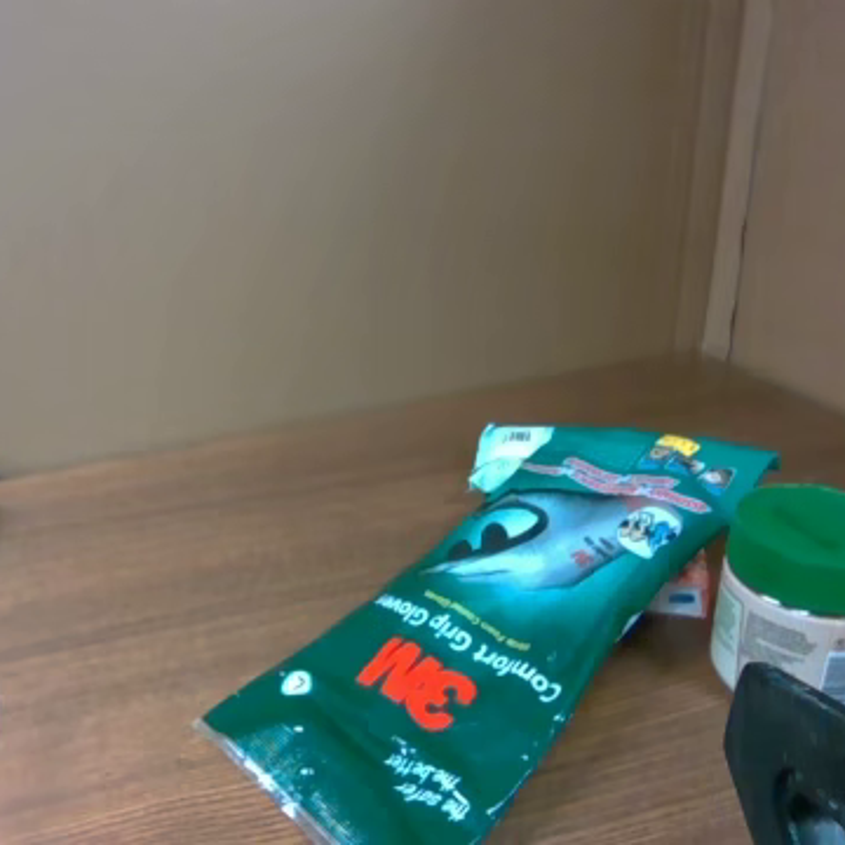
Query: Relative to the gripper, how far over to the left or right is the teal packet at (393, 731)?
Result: Right: 0.5 inches.
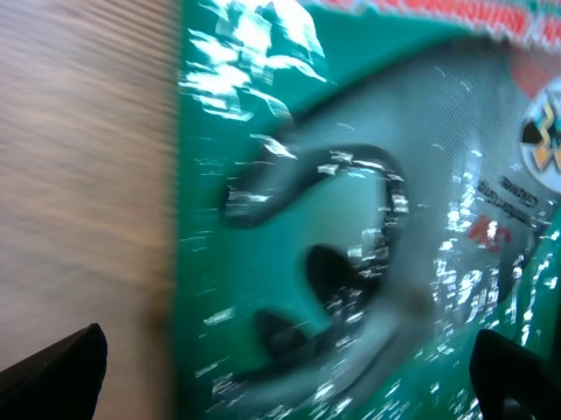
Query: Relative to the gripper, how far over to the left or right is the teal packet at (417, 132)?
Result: Right: 1.5 inches.
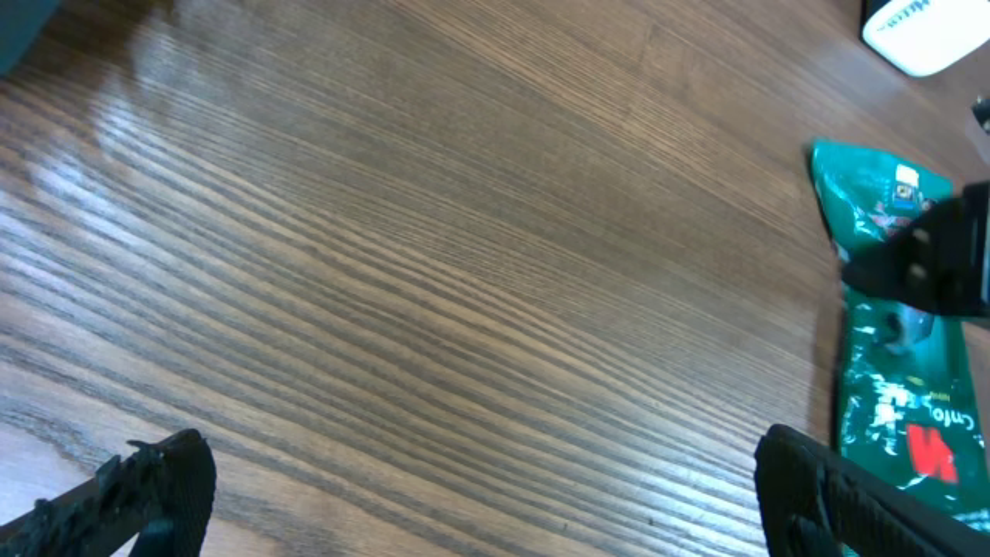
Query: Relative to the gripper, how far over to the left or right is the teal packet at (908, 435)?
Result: Right: 10.5 inches.
